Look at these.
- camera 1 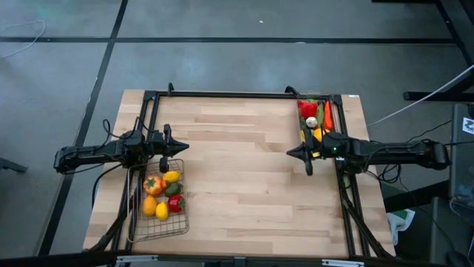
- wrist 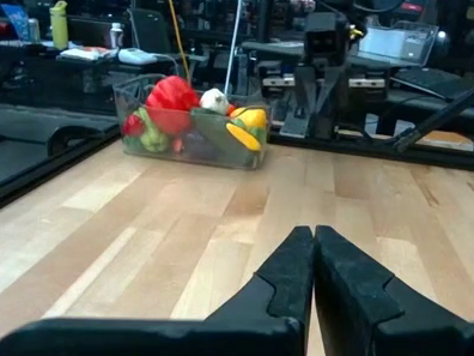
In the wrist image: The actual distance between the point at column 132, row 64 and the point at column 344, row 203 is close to 171 centimetres.
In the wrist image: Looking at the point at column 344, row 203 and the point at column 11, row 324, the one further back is the point at column 344, row 203.
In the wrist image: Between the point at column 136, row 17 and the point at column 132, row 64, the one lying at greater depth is the point at column 136, row 17.
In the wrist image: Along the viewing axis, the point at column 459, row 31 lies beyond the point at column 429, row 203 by 262 centimetres.
